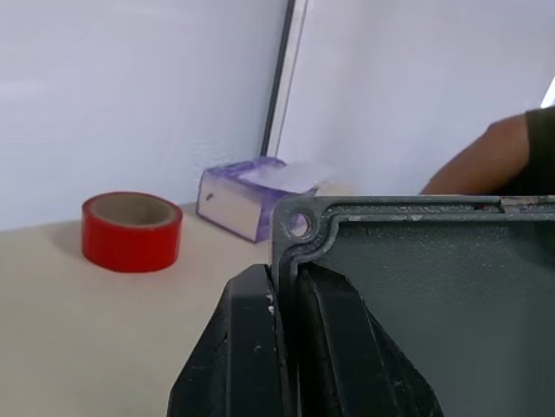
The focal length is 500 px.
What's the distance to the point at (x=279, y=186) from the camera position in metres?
About 0.558 metres.
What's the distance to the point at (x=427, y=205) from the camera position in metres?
About 0.099 metres.
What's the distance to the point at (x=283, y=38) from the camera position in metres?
About 0.938 metres.
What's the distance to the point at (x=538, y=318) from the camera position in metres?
About 0.109 metres.
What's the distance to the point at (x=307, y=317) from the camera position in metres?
About 0.076 metres.
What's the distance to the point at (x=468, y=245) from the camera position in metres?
About 0.107 metres.
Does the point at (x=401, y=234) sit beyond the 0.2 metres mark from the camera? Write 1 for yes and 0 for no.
0
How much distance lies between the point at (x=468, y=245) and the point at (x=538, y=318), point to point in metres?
About 0.022 metres.
